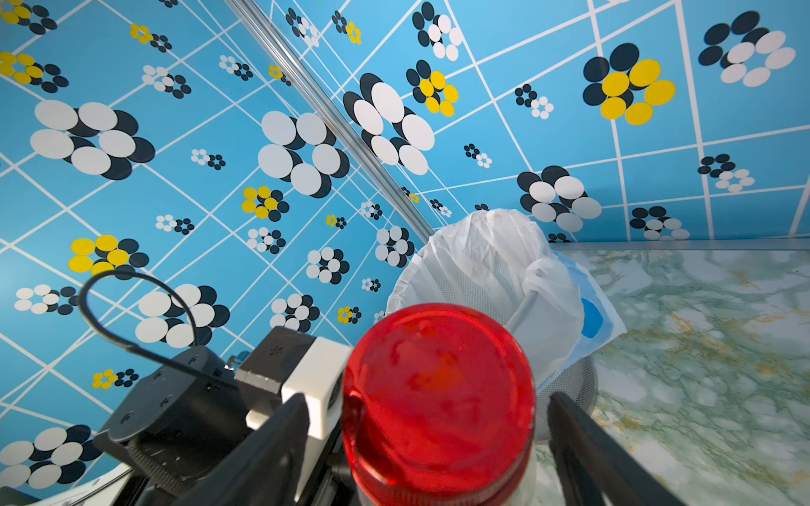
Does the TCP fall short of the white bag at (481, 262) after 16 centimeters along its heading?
Yes.
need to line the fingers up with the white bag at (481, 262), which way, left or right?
Right.
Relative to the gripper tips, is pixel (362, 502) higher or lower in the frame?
Lower.
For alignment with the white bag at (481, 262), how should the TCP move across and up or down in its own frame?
9.8 centimeters to the right, 14.3 centimeters down.
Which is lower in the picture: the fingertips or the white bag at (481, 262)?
The fingertips.
